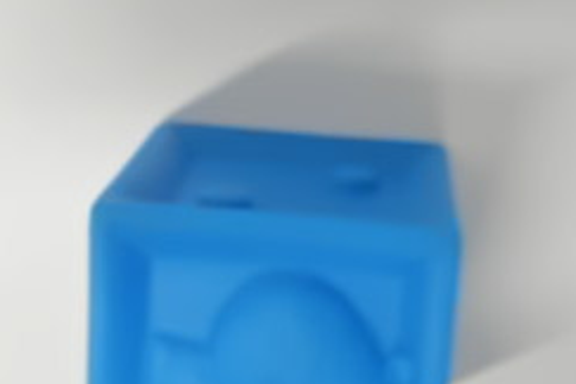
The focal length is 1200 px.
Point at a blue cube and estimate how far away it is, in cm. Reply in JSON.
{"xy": [273, 269], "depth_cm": 16.7}
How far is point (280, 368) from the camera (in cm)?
17.1
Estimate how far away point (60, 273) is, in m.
0.227
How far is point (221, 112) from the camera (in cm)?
21.8
